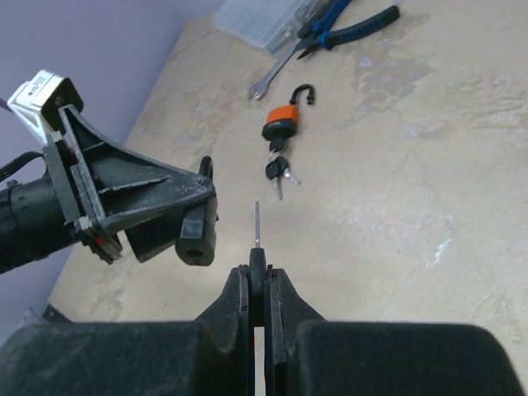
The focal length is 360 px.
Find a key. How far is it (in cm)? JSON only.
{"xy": [273, 172], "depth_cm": 45.5}
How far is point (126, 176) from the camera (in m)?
0.256
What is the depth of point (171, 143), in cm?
65.9
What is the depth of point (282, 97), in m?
0.523
